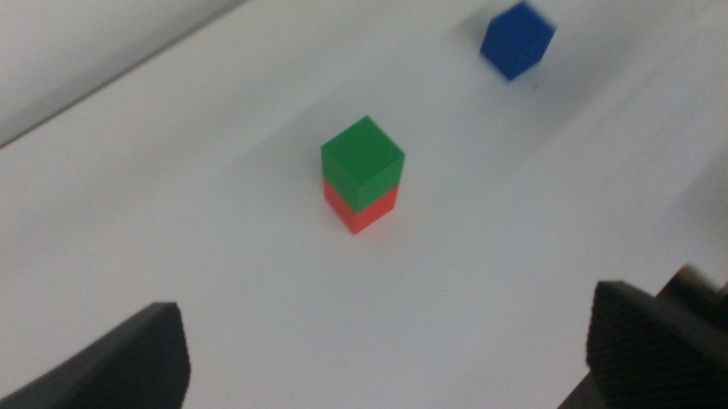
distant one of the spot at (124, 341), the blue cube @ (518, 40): the blue cube @ (518, 40)
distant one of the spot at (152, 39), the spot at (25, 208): the spot at (152, 39)
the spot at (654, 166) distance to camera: 22 inches
